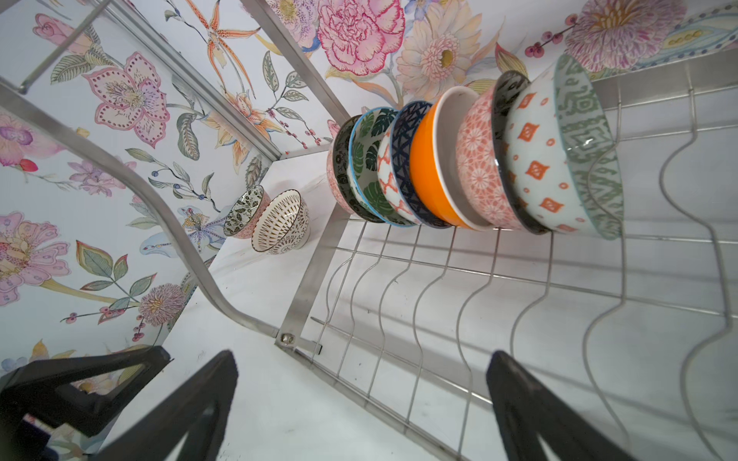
How far do the fingertips need to slide left or right to match up with the dish rack at pixel <659, 311>? Round it. Use a full sentence.
The side-to-side move that centers the gripper on the dish rack at pixel <659, 311> is 21 cm to the right.
How far does the camera sit from the dish rack at pixel <659, 311>? Round it. Use a full sentence.
The photo places the dish rack at pixel <659, 311> at a depth of 18 cm.
